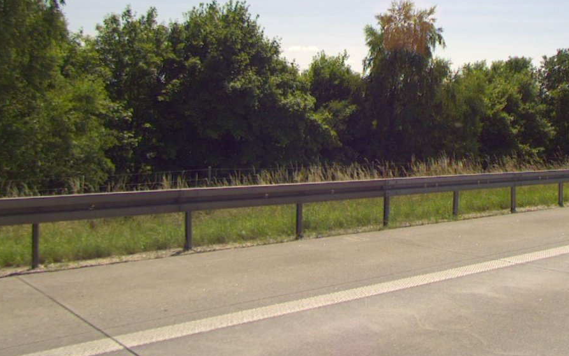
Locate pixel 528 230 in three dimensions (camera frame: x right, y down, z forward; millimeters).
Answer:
(4010, 830, 10158)

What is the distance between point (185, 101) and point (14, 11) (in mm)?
11545

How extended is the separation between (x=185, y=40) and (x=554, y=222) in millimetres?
27770

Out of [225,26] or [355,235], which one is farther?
[225,26]

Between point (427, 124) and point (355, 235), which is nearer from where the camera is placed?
point (355, 235)

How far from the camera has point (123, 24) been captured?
3487 cm

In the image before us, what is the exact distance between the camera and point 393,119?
3692 cm

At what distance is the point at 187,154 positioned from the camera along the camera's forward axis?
3221 centimetres

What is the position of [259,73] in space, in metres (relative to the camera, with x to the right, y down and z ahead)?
(-1.39, -5.71, 35.86)

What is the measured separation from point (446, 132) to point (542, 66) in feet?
67.5

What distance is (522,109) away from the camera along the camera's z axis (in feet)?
154

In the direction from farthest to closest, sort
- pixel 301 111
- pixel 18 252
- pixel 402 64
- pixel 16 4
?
pixel 402 64
pixel 301 111
pixel 16 4
pixel 18 252

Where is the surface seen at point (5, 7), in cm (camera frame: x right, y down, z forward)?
(-901, -535, 2098)

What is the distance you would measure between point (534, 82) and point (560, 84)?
3090 millimetres

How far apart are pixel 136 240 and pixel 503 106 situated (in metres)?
42.0

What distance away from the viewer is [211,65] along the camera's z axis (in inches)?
1250

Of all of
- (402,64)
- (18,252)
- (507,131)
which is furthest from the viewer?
(507,131)

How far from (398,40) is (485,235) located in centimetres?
2872

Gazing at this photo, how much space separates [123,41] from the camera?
3572cm

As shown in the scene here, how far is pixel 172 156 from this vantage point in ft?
118

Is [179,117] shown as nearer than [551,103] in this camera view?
Yes

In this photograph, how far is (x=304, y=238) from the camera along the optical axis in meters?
10.0

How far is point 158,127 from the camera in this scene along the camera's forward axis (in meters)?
32.3
